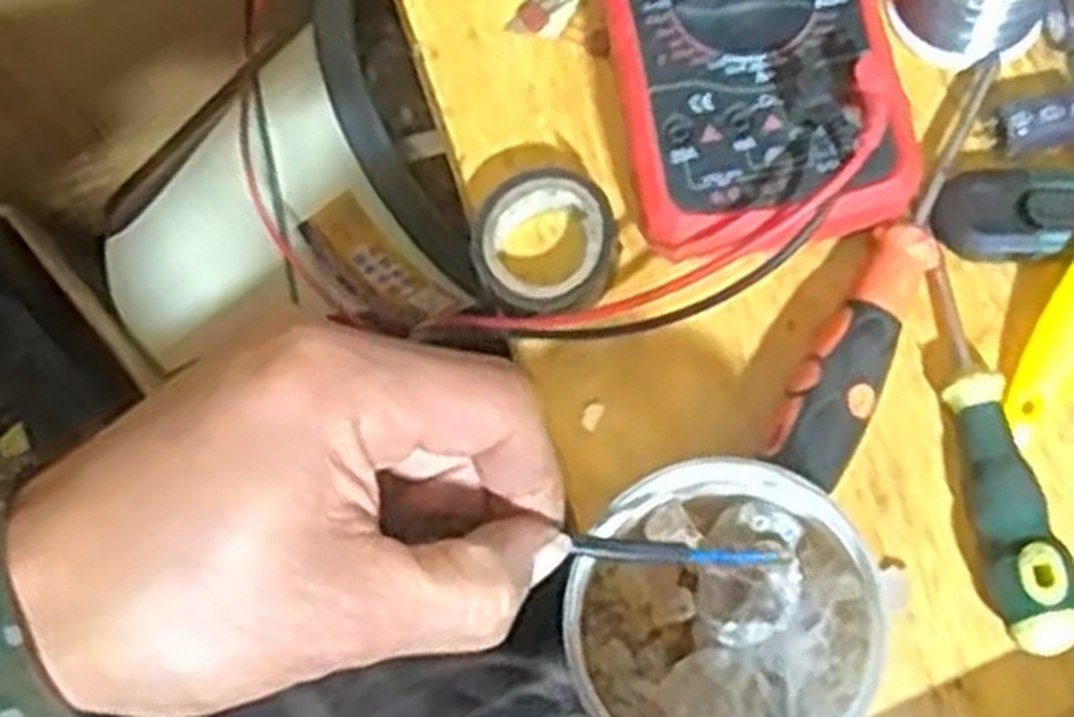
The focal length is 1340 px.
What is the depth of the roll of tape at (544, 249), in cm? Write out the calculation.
Edge pixels: (470, 244), (619, 244)
Actual size ~ 4.8 cm
Apparent size = 619 - 470 = 149 px
Distance from the camera = focal length * actual size / apparent size = 1340 * 4.8 / 149 = 43.2 cm
